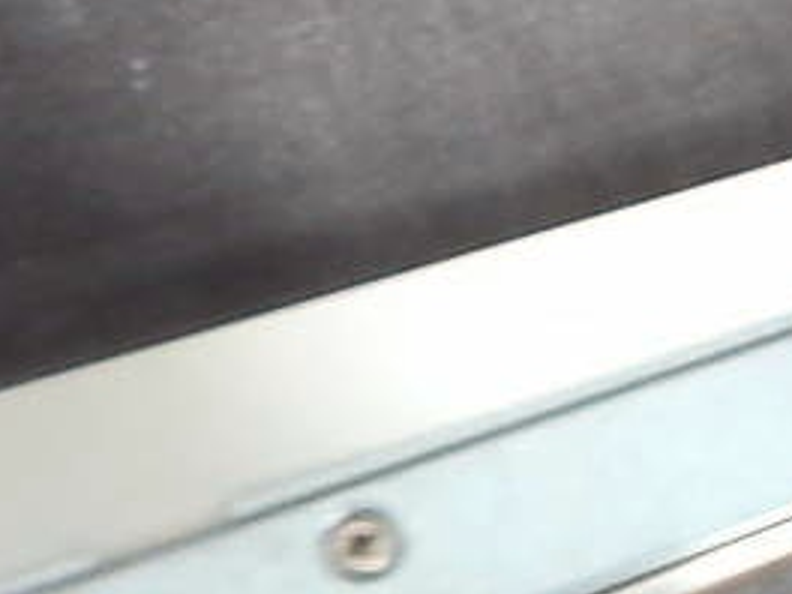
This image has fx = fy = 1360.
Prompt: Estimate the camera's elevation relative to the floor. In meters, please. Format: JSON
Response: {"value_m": 0.187}

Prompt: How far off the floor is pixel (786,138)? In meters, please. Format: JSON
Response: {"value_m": 0.000}

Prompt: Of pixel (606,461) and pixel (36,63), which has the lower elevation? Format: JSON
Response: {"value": "pixel (36,63)"}

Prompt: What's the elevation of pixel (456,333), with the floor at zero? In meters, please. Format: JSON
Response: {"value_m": 0.073}

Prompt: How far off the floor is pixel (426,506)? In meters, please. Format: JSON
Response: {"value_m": 0.076}

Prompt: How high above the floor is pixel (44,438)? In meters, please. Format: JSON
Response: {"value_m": 0.068}

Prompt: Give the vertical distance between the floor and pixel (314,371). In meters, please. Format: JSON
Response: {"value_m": 0.071}

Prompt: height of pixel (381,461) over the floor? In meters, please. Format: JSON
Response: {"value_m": 0.074}

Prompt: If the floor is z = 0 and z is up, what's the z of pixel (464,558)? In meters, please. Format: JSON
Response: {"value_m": 0.077}

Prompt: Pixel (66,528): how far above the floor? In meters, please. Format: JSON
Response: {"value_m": 0.070}

